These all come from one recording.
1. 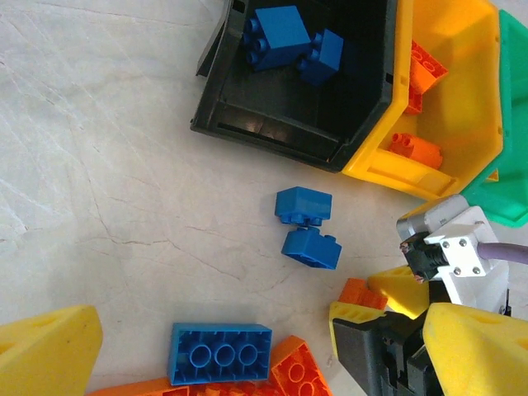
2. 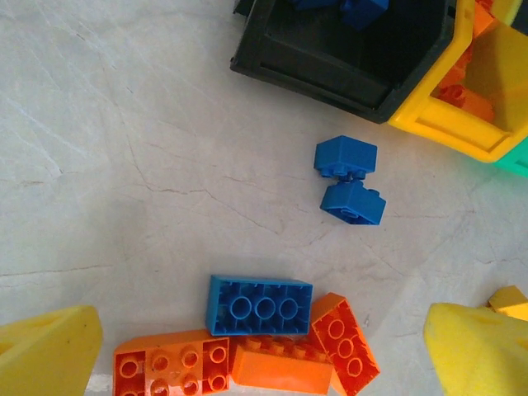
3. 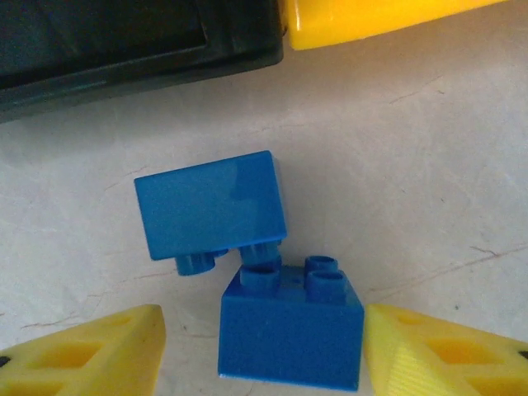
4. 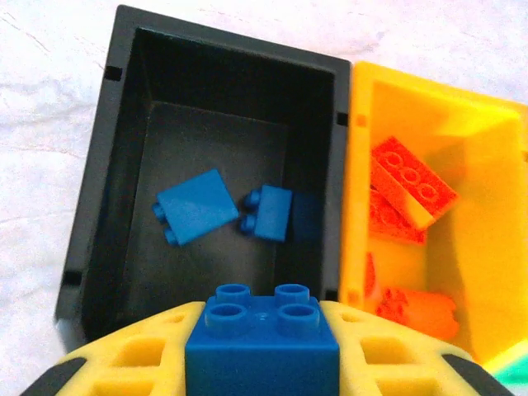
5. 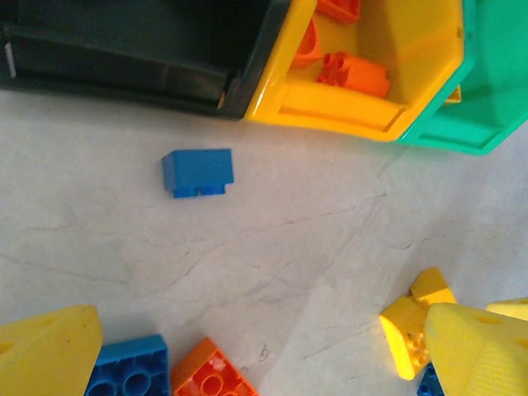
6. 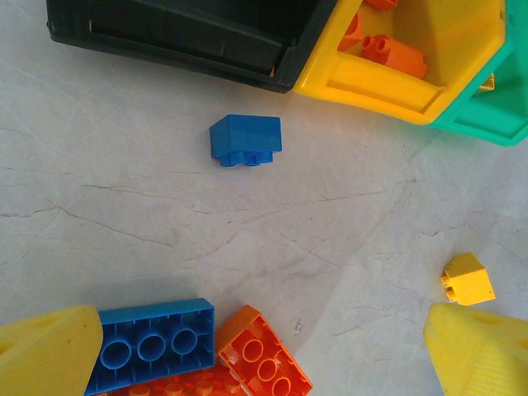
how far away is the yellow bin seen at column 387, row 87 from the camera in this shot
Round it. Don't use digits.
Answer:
Twenty centimetres
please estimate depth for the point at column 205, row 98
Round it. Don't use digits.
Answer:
Nineteen centimetres
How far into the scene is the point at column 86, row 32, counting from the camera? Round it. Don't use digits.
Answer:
Fourteen centimetres
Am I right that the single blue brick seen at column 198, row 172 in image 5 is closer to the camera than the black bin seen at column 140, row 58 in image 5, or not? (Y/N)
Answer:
N
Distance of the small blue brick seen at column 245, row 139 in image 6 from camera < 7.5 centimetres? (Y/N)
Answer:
N
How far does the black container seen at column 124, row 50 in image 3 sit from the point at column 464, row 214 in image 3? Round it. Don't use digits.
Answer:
Ten centimetres
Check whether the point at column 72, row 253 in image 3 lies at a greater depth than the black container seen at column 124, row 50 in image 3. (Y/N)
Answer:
Y
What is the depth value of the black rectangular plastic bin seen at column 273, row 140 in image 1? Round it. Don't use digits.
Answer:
Twenty-three centimetres
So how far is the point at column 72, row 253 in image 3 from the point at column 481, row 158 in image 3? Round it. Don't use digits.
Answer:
Thirteen centimetres
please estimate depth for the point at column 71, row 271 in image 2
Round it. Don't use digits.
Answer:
Eighteen centimetres
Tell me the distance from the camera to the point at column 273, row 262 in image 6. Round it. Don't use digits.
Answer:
Twenty-one centimetres
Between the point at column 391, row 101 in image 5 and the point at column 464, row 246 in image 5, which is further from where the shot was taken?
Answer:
The point at column 464, row 246 in image 5
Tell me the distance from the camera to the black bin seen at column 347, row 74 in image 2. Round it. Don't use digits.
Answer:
Twenty-one centimetres
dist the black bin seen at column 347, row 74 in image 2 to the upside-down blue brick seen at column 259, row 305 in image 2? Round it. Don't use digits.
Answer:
Sixteen centimetres
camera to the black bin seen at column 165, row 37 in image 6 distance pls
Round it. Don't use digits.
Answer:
Fifteen centimetres
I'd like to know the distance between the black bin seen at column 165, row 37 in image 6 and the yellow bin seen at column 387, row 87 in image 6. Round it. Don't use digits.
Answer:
Fourteen centimetres
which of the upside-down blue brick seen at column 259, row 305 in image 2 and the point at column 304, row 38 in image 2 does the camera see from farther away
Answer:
The point at column 304, row 38 in image 2
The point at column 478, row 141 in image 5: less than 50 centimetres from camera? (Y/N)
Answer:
Y
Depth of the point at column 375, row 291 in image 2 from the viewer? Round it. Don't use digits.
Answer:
Twenty-six centimetres
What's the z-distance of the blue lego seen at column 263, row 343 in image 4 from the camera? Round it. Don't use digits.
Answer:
Seven centimetres
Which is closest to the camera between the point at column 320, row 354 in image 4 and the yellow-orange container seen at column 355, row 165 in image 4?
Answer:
The point at column 320, row 354 in image 4
